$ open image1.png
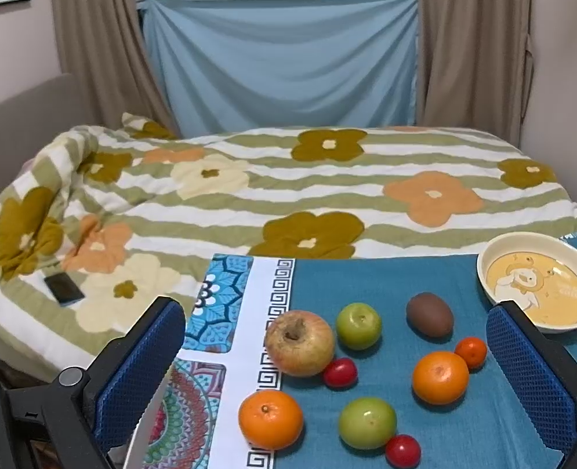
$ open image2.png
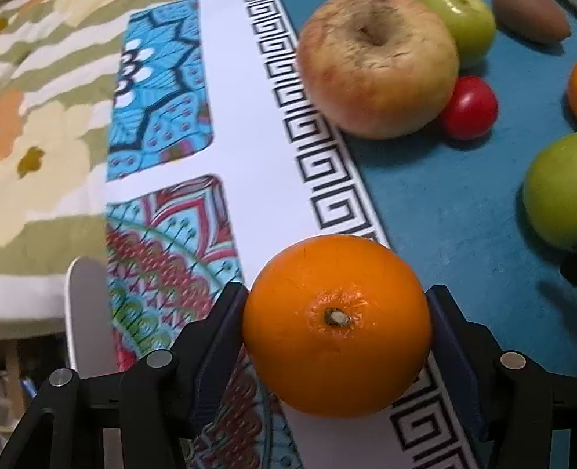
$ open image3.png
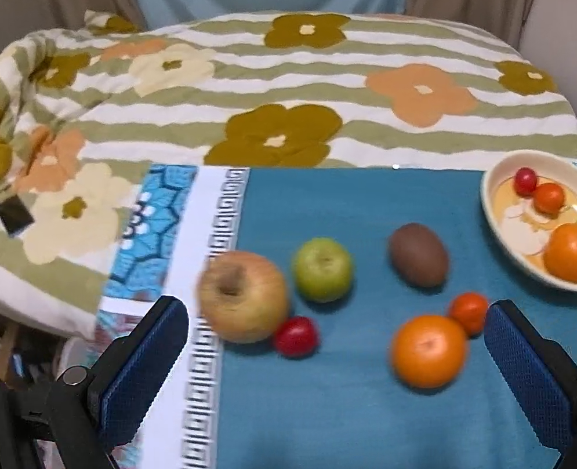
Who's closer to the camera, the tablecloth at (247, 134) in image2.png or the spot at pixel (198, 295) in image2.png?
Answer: The spot at pixel (198, 295) in image2.png.
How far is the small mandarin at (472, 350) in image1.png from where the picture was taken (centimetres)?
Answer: 33.3 centimetres.
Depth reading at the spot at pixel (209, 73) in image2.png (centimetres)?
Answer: 20.3 centimetres.
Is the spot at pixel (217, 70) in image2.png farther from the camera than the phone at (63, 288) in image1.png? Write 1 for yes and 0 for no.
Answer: 0
